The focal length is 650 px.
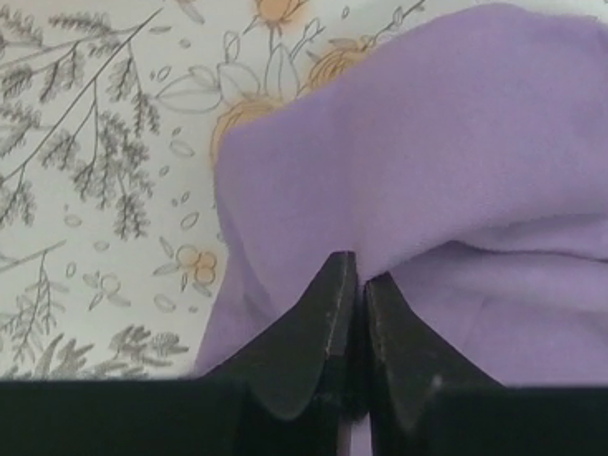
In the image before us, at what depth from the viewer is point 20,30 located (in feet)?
0.836

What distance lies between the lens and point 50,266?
27.6 cm

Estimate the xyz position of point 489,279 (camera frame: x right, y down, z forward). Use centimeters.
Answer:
(6.3, 1.7, 21.7)

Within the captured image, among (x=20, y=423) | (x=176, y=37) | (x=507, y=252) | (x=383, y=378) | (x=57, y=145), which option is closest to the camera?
(x=20, y=423)

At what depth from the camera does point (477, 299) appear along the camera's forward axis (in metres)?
0.224

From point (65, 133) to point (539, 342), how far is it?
0.194m

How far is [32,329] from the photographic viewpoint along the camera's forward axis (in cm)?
28.5

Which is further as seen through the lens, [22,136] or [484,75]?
[22,136]

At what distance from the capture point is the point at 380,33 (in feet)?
0.724

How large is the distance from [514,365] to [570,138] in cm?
8.3

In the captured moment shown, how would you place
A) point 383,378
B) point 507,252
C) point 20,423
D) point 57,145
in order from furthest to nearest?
point 57,145
point 507,252
point 383,378
point 20,423

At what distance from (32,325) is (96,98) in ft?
0.332

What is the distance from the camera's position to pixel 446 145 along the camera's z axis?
0.634 feet

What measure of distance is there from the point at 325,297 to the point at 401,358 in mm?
31

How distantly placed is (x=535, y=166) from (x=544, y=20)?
4.7cm

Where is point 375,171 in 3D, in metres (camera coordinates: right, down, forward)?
(0.023, -0.018, 0.204)

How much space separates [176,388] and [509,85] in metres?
0.178

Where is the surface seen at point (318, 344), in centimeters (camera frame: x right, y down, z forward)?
(0.2, 1.6, 9.3)

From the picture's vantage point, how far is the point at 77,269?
273 millimetres

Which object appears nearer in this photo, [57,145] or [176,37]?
[176,37]

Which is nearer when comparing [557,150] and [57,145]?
[557,150]

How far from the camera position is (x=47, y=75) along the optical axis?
0.256 meters

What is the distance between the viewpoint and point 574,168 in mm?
192
